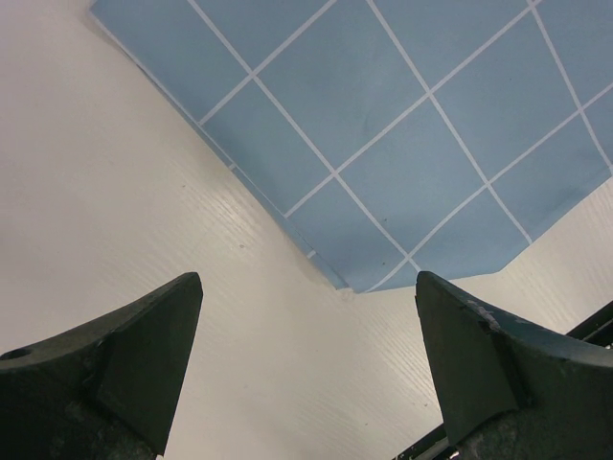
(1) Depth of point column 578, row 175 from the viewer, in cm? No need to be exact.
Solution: 28 centimetres
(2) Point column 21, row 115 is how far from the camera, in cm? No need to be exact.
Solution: 22 centimetres
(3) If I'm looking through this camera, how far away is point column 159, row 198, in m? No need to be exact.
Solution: 0.25 metres
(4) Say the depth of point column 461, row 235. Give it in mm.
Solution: 287 millimetres
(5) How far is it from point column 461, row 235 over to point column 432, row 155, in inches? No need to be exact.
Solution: 3 inches
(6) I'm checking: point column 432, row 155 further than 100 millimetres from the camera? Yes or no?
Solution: yes
